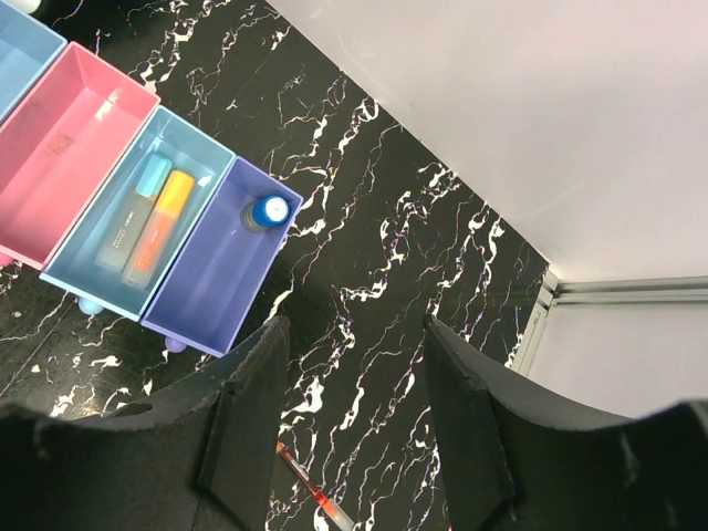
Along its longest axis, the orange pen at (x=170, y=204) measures 11.7 centimeters.
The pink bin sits 38.9 centimeters from the camera.
